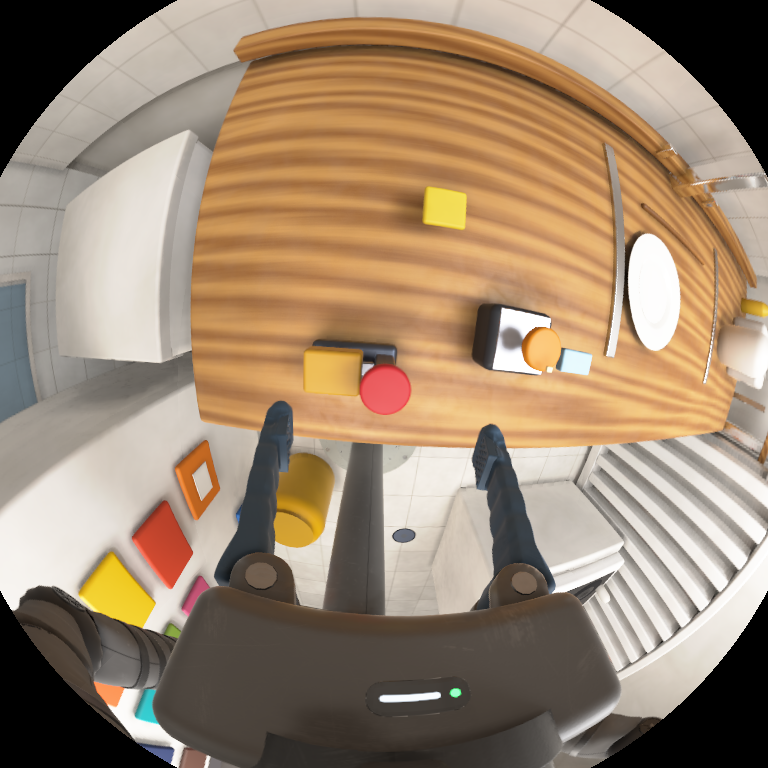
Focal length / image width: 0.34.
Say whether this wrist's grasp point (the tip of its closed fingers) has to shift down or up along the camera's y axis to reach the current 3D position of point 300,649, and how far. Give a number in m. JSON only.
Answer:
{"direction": "down", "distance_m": 0.016}

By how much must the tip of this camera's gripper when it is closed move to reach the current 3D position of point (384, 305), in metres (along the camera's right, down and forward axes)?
(-0.001, -0.144, 0.185)

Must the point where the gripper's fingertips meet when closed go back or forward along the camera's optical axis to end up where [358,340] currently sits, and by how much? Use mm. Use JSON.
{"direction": "forward", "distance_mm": 199}

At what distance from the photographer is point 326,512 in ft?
3.902

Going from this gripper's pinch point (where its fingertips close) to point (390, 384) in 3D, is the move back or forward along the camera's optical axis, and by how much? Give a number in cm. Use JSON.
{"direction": "forward", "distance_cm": 8.2}

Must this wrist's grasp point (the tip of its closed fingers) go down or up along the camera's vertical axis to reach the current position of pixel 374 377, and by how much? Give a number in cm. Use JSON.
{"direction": "up", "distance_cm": 4.0}

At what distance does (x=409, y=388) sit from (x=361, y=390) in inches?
1.86

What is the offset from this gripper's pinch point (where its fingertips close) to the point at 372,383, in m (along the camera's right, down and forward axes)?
(-0.013, -0.034, 0.082)

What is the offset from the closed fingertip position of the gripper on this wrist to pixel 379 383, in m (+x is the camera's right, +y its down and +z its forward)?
(-0.006, -0.034, 0.082)

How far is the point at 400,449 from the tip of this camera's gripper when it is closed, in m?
1.256

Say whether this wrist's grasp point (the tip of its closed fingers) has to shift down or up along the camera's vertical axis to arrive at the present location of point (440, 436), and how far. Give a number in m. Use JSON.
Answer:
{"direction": "down", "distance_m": 0.052}

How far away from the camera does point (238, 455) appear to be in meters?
1.155

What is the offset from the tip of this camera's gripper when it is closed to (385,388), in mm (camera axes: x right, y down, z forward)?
(0, -30, 83)

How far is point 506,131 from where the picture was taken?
0.863 ft

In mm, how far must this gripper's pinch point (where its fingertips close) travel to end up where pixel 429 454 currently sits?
1354

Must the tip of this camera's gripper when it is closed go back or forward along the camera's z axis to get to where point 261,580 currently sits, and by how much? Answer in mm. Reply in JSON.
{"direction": "back", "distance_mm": 123}

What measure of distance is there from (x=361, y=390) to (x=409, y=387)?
4.7cm

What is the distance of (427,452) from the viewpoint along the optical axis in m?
1.446

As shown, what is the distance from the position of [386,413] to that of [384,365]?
0.161 ft

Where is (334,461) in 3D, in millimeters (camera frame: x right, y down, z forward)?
(-276, 432, 1405)
